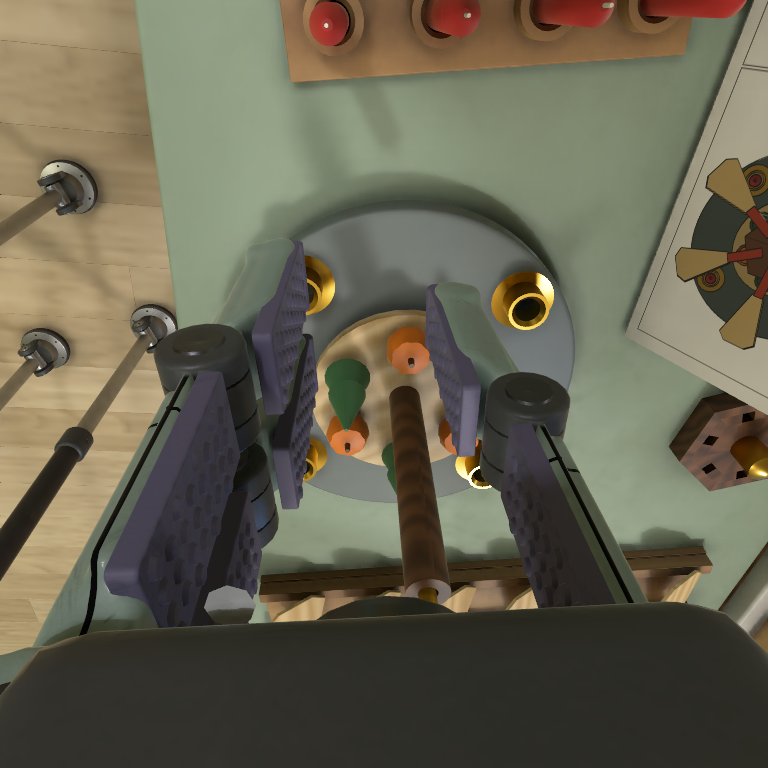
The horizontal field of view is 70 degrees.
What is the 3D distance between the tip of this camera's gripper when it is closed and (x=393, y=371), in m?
0.21

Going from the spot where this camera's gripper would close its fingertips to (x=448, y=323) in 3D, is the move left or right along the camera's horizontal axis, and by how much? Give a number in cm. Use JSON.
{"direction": "right", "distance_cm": 1.8}

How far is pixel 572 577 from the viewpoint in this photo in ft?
0.23

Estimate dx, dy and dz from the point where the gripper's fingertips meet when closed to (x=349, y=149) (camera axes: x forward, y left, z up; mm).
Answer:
(170, 16, 121)

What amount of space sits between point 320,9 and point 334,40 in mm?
11

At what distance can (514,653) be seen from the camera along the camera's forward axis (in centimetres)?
2.1

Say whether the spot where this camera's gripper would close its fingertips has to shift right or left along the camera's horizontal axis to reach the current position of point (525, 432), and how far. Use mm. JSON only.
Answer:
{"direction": "right", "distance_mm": 27}

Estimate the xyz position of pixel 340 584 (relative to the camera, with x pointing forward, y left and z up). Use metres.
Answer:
(0.497, 0.039, -0.181)

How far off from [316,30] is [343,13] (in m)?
0.01

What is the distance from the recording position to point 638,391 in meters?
0.41

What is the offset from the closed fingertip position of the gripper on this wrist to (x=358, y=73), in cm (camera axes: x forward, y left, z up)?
(14.4, 1.0, 14.9)

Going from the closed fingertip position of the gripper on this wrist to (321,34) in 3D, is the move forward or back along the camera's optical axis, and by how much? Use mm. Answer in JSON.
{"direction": "forward", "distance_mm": 69}

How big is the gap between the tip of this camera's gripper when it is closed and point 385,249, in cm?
19.5

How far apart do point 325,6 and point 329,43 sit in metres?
0.01

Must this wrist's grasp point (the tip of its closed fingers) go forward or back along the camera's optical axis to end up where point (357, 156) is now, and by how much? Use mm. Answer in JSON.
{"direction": "forward", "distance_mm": 172}

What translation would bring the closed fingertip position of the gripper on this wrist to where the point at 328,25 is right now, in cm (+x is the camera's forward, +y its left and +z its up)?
(6.2, 1.6, 11.9)

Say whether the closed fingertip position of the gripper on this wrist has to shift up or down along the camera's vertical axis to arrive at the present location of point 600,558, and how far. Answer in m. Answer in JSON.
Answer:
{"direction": "down", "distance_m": 0.030}

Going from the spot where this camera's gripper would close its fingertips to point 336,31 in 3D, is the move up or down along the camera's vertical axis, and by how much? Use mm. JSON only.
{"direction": "up", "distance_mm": 121}

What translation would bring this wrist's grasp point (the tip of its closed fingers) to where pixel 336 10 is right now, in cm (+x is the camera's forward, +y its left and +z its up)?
(6.8, 1.4, 12.8)

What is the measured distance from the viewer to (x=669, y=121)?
0.30m
